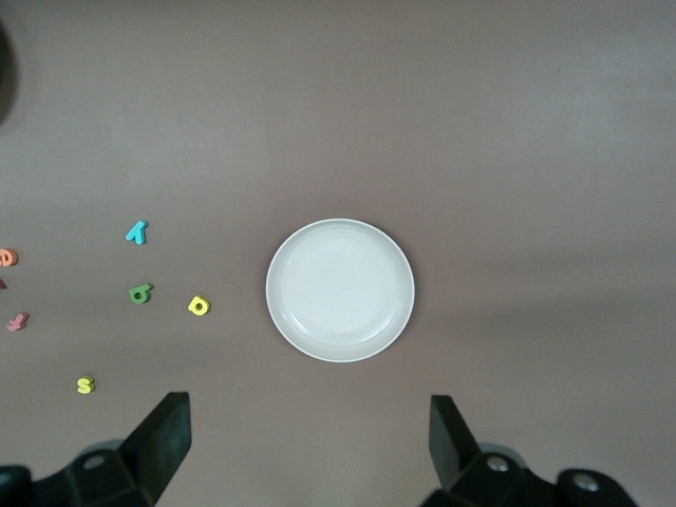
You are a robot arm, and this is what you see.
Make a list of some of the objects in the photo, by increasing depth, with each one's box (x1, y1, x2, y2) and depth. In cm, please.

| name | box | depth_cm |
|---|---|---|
| white plate | [266, 219, 414, 362] | 56.6 |
| yellow letter | [188, 296, 210, 316] | 58.7 |
| yellow letter | [77, 376, 95, 394] | 61.1 |

